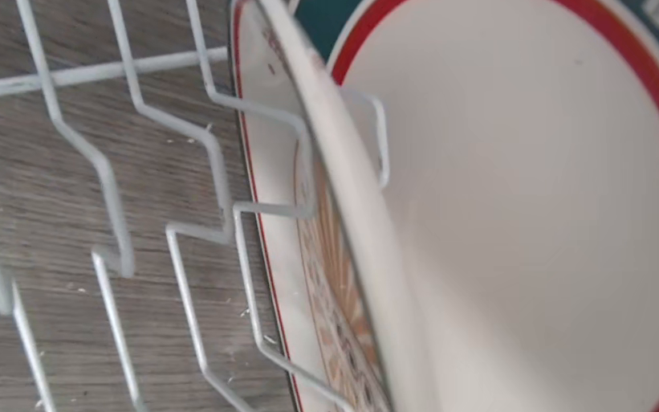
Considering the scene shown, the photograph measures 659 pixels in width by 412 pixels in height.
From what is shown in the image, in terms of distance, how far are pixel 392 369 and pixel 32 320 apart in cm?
15.7

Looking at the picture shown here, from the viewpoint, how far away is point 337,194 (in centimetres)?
8.5

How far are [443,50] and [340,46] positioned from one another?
3.1 centimetres

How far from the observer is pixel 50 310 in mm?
185

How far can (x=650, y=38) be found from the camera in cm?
10.2

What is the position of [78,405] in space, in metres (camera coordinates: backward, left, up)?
(-0.192, 0.094, -0.070)

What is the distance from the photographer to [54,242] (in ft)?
0.607

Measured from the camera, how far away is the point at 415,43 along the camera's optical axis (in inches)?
5.55

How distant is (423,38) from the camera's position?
0.139 meters

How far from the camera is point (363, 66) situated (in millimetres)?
154

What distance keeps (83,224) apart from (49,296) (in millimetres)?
27

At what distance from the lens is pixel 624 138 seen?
4.35 inches

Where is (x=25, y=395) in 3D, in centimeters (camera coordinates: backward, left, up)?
(-18.2, 10.9, -6.3)

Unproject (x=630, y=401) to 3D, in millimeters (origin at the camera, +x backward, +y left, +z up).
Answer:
(-119, -67, -41)

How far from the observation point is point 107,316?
196mm
